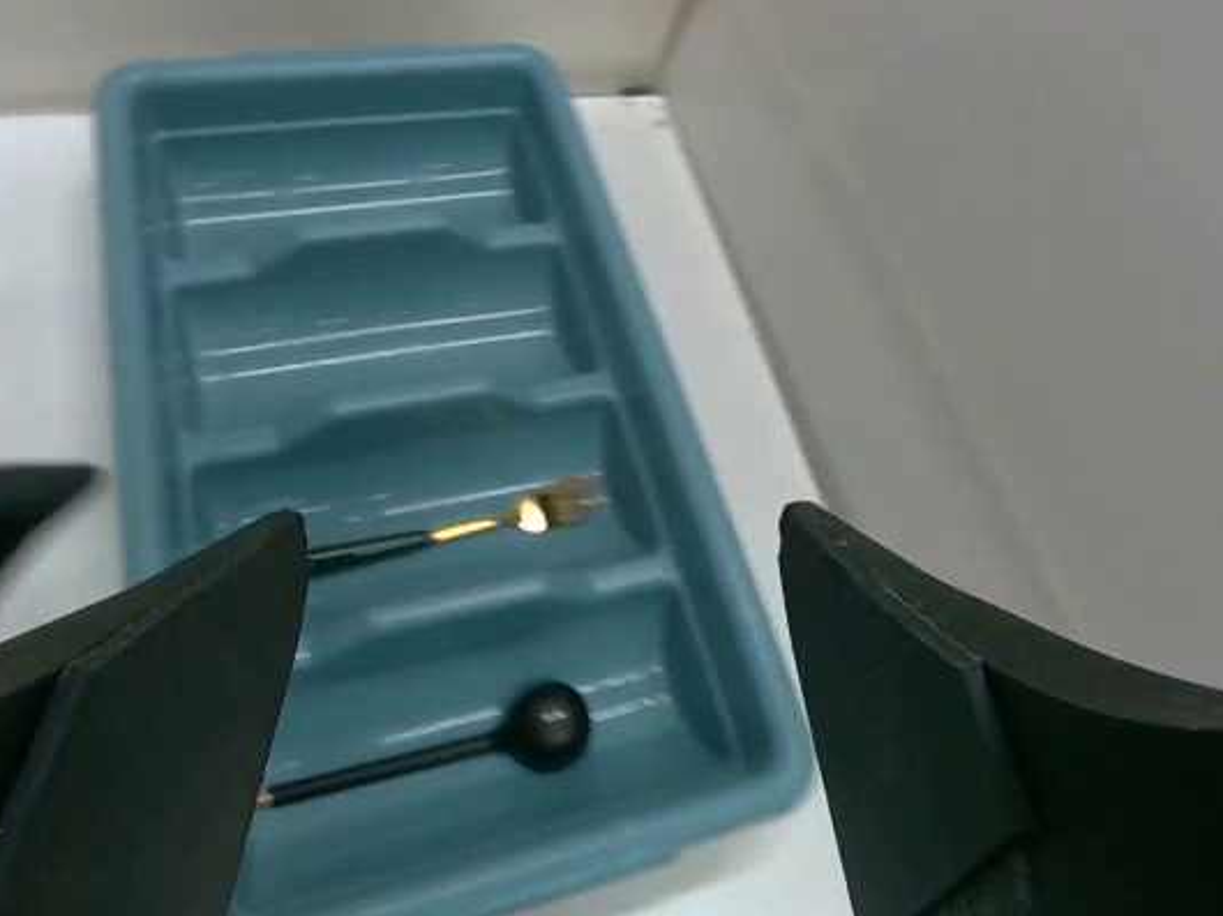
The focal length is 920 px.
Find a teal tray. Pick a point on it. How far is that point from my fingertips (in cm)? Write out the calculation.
Where the fingertips would meet: at (542, 526), depth ≈ 14.9 cm
Teal tray: at (628, 344), depth ≈ 53.8 cm
Ahead = object depth - fingertip depth = 53.8 - 14.9 = 38.9 cm
Right of the fingertips ≈ 3.7 cm
Down from the fingertips ≈ -5.6 cm
Straight-line distance = √(ahead² + right² + down²) = √(38.9² + 3.7² + (-5.6)²) = 39.5 cm
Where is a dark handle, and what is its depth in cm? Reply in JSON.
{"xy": [377, 547], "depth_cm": 52.5}
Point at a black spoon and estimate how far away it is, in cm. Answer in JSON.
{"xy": [524, 732], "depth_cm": 47.6}
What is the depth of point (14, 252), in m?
0.582
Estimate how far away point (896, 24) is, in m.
0.504
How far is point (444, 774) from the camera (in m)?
0.477
